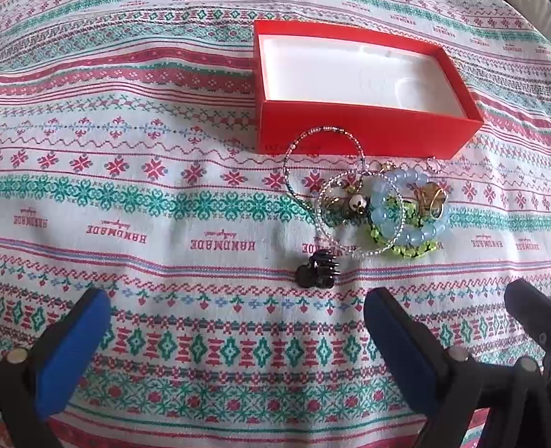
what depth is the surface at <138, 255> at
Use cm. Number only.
17.5
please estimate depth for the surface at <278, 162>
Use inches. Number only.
8.5
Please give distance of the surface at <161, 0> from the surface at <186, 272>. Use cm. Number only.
33.9
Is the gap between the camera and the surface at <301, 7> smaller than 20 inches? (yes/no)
Yes.
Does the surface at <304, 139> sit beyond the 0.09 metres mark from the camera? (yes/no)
Yes.
